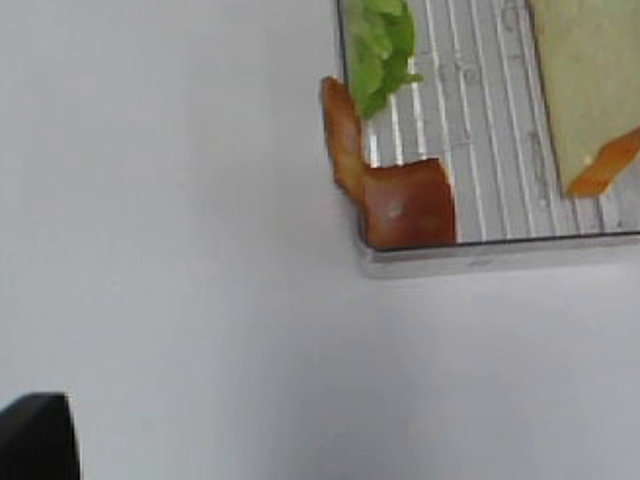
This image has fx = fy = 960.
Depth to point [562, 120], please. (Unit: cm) 42 cm
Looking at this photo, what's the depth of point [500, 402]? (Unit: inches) 16 in
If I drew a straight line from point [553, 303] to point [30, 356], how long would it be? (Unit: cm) 22 cm
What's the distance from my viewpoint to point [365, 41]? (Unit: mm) 379 mm
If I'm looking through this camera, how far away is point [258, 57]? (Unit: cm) 44 cm
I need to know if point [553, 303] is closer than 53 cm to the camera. Yes
